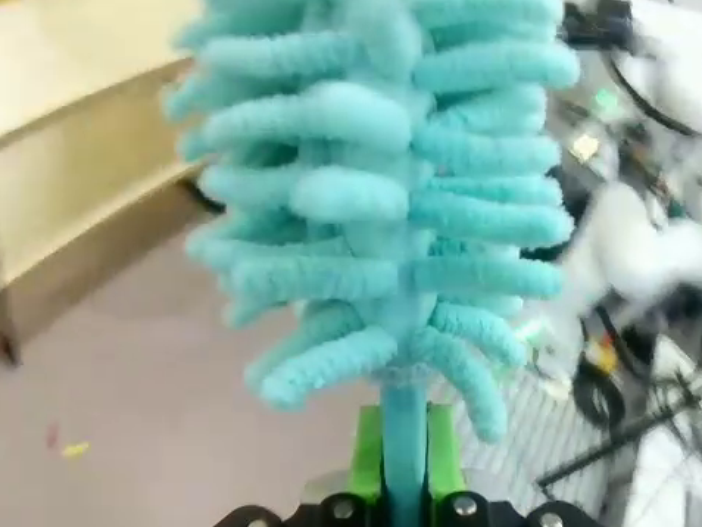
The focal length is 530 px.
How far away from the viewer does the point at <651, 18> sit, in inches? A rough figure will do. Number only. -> 29
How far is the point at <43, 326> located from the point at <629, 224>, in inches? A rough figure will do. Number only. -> 37
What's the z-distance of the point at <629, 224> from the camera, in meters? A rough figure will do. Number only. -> 0.86
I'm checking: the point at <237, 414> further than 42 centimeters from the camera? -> Yes
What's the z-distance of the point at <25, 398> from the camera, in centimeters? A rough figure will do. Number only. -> 56
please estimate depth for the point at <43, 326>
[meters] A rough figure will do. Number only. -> 0.63
